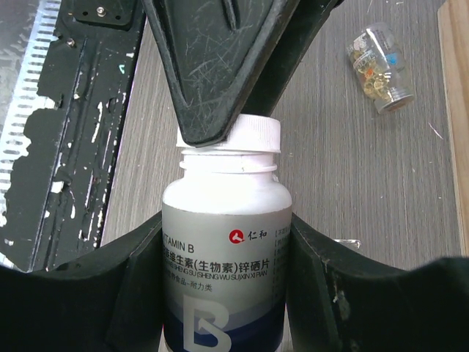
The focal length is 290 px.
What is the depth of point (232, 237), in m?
0.09
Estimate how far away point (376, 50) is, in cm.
31.5
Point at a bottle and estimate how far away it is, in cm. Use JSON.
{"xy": [227, 212], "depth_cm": 9.1}
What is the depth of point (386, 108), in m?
0.32
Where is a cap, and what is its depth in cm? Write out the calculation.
Pixel: (253, 133)
Edges: (243, 150), (245, 114)
Apparent span = √((245 - 243)² + (150 - 114)²) = 36 px
Actual span ≈ 1.2 cm
Distance from the camera = focal length × actual span / apparent span = 290 × 1.2 / 36 = 9.7 cm
